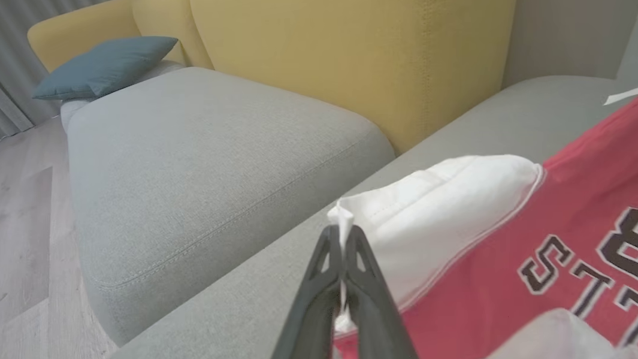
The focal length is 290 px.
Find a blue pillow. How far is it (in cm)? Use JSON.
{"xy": [101, 66], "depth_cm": 113.1}
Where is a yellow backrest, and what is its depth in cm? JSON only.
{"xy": [347, 46], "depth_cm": 58.5}
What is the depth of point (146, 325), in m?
0.38
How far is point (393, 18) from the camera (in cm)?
47.9
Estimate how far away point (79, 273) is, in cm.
89.2
